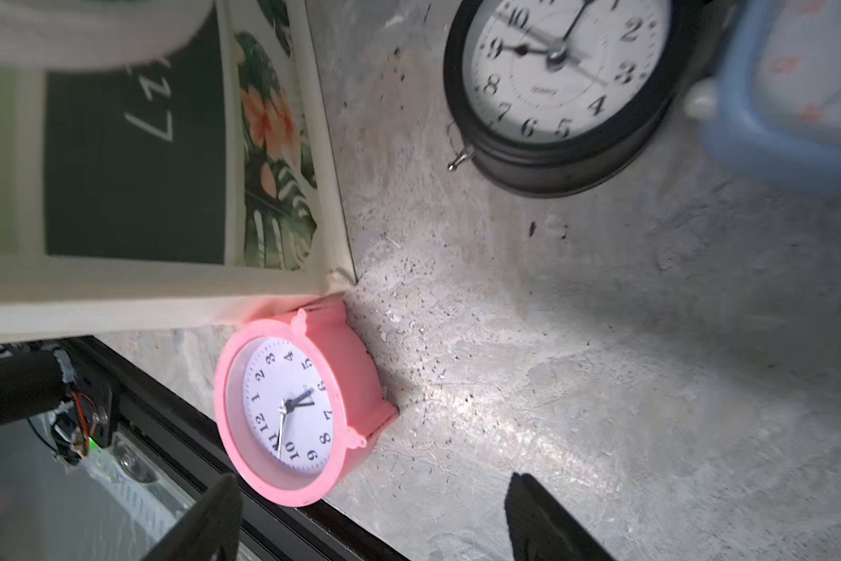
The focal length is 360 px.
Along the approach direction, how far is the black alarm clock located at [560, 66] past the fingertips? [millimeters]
99 millimeters
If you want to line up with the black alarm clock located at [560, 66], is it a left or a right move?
Right
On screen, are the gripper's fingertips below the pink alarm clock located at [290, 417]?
Yes
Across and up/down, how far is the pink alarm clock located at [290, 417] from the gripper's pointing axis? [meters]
0.050 meters left; 0.082 meters down
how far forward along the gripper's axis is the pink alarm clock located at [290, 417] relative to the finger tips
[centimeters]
10.7 centimeters
